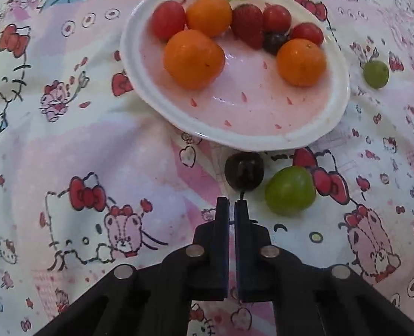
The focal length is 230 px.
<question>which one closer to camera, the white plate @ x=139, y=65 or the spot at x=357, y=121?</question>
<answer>The white plate @ x=139, y=65.</answer>
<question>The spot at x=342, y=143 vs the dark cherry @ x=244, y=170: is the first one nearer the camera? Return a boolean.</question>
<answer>False</answer>
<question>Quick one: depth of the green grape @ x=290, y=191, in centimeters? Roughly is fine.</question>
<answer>~13 cm.</answer>
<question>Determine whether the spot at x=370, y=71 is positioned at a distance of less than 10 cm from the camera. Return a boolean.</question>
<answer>False</answer>
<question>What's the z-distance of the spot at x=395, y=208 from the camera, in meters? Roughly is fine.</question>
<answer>~0.14 m.</answer>
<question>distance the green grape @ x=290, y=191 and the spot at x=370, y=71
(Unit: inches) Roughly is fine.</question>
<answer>~7 in.</answer>
